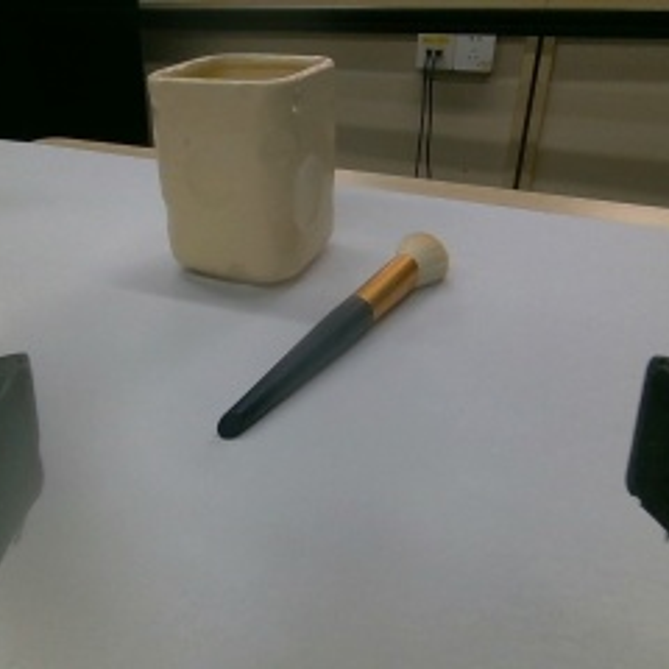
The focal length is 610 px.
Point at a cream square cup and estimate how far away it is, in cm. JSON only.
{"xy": [243, 104], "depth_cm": 28.1}
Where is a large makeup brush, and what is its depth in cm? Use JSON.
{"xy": [416, 268], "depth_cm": 31.5}
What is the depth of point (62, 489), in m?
0.218
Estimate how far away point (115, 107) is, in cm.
141.1
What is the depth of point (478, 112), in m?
1.439
